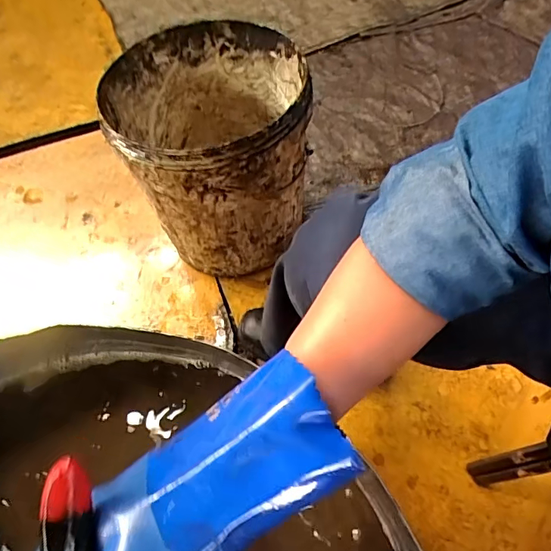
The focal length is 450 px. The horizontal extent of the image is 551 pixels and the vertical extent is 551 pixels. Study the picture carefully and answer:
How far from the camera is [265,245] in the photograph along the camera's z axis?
2.559 feet

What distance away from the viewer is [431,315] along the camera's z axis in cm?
29.7

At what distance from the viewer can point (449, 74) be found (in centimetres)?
93.1

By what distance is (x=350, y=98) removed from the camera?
940mm

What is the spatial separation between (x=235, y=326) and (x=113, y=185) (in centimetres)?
39.3

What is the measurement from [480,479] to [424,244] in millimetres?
558

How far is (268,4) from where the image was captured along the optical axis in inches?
39.61

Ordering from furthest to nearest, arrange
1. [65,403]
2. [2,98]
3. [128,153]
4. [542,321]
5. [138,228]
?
[2,98] → [138,228] → [128,153] → [65,403] → [542,321]

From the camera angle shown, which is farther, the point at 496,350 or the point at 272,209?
the point at 272,209

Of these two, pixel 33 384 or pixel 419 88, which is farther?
pixel 419 88

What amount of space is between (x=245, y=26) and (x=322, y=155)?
0.306 m

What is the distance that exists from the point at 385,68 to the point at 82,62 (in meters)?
0.696

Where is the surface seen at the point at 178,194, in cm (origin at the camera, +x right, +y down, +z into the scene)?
(-14.0, -11.7, 65.1)

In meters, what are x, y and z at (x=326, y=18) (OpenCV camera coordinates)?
(0.108, -0.546, 0.953)

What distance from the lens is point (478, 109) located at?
27.7 centimetres

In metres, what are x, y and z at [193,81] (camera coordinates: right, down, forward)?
(-0.138, -0.327, 0.756)

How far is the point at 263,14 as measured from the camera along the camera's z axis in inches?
41.33

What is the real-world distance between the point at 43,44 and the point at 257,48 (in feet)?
2.445

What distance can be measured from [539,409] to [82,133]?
100.6 cm

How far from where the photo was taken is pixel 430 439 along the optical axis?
71.3 centimetres

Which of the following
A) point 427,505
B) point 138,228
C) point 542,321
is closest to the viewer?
point 542,321

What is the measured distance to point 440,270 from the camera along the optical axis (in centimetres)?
28.1
